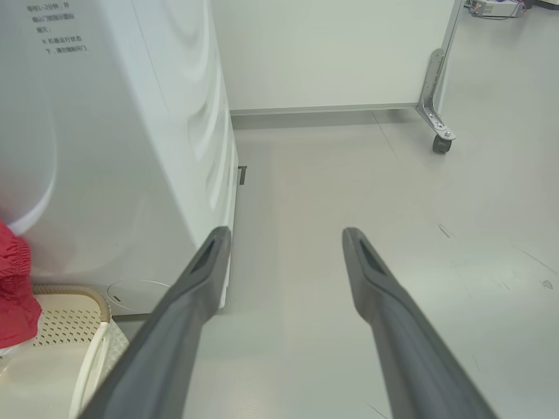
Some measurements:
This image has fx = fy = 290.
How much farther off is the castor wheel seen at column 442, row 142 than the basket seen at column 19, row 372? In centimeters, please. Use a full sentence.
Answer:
Along the viewing axis, the castor wheel seen at column 442, row 142 lies beyond the basket seen at column 19, row 372 by 36.5 cm.
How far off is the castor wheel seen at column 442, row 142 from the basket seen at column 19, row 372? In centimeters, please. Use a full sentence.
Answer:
distance from the basket seen at column 19, row 372 to the castor wheel seen at column 442, row 142 is roughly 104.6 cm
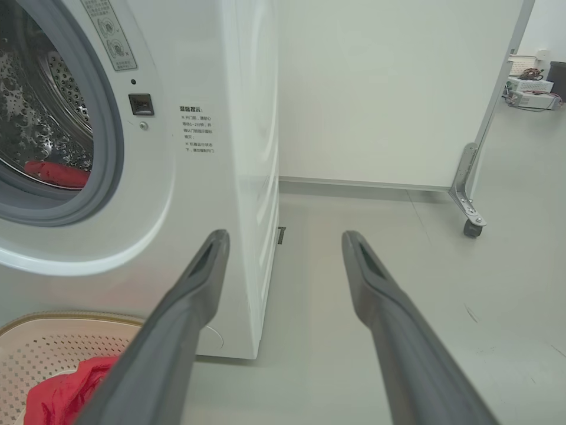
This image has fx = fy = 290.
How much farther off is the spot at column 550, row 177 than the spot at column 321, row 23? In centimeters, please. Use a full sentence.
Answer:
Along the viewing axis, the spot at column 550, row 177 lies beyond the spot at column 321, row 23 by 44.5 cm.
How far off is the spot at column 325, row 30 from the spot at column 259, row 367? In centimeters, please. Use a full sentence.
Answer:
distance from the spot at column 259, row 367 to the spot at column 325, row 30 is roughly 80.2 cm
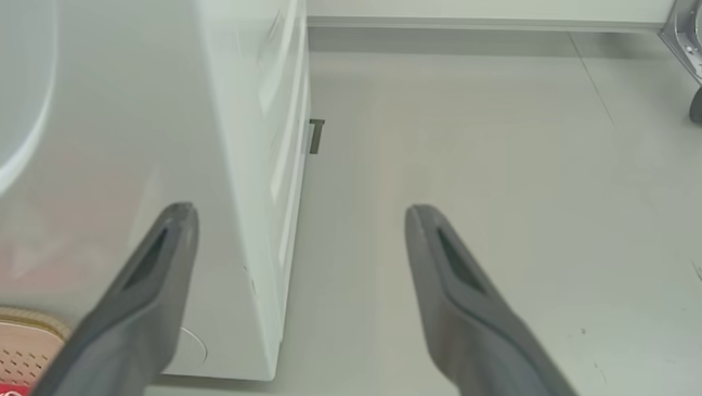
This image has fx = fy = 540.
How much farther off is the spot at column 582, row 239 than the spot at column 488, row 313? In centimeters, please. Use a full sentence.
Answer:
Along the viewing axis, the spot at column 582, row 239 lies beyond the spot at column 488, row 313 by 58.3 cm.
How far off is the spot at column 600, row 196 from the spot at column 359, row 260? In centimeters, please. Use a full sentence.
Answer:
distance from the spot at column 359, row 260 to the spot at column 600, row 196 is roughly 32.4 cm
